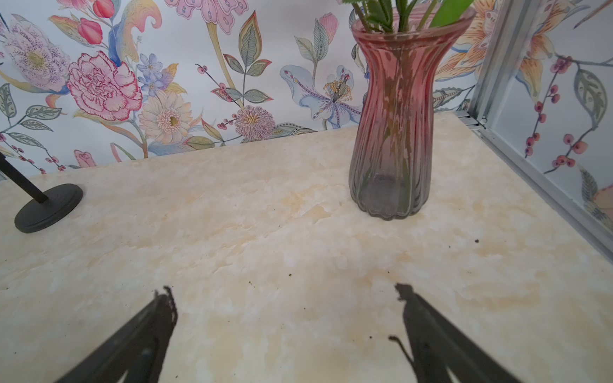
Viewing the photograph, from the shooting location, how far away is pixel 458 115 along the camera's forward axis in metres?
0.510

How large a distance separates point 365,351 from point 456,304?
0.339 ft

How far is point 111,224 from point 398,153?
468mm

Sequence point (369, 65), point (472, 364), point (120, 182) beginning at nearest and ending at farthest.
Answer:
point (472, 364) → point (369, 65) → point (120, 182)

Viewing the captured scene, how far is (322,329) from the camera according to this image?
0.252m

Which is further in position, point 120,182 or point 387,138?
point 120,182

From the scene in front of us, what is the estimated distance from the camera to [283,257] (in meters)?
0.310

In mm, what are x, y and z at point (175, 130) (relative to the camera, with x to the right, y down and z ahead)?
(-300, -130, 509)

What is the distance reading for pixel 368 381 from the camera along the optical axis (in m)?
0.222

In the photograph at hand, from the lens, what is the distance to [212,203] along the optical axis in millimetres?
394

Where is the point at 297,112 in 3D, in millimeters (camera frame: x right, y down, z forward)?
(-22, -161, 502)

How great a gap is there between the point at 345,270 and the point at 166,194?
346 mm

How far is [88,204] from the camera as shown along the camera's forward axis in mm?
430

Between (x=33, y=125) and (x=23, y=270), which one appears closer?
(x=23, y=270)

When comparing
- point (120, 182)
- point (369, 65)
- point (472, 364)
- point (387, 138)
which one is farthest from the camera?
point (120, 182)

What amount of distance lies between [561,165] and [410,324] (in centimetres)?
45.4

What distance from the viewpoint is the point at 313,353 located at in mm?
239

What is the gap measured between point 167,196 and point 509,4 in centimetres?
65.8

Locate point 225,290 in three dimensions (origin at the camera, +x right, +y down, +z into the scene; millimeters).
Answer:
(-101, 112, 287)

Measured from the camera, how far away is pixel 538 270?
0.897ft

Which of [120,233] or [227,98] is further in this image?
[227,98]

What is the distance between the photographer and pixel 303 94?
1.569ft

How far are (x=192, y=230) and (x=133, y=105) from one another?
0.315 meters
